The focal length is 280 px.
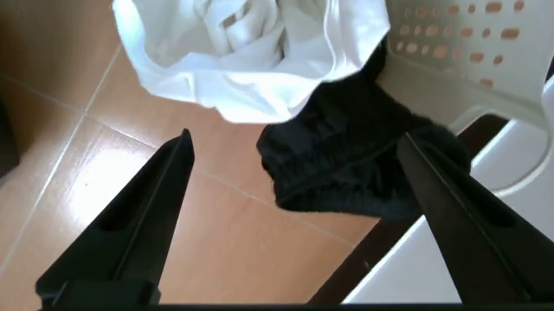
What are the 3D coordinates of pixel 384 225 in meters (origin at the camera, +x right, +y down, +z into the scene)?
(0.330, 0.207, 0.860)

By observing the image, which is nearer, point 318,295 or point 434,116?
point 434,116

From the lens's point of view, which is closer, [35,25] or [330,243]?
[35,25]

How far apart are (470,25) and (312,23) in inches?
12.99

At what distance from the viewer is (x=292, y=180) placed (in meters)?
0.33

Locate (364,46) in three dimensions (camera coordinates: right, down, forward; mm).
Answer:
(84, -106, 267)

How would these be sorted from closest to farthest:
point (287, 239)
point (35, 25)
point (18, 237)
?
1. point (35, 25)
2. point (18, 237)
3. point (287, 239)

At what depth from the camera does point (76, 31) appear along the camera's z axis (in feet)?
1.63

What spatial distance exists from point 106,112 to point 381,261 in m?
0.81

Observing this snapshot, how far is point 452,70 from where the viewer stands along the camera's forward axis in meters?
0.46

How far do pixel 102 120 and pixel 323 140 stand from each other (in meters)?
0.48

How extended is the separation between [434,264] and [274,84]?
698mm

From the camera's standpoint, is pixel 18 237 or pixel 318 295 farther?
pixel 318 295

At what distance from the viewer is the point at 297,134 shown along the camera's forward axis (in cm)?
30.7

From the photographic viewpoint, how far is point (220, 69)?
247mm

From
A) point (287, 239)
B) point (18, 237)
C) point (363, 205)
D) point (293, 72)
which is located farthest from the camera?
point (287, 239)

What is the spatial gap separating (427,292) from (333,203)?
505 mm

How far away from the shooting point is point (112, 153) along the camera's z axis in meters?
0.60

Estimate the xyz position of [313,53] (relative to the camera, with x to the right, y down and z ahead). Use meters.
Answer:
(0.034, -0.095, 0.256)

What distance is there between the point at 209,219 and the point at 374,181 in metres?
0.49

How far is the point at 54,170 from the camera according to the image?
58.1cm

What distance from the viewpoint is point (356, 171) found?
0.34 metres

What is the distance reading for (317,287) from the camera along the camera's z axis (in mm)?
932
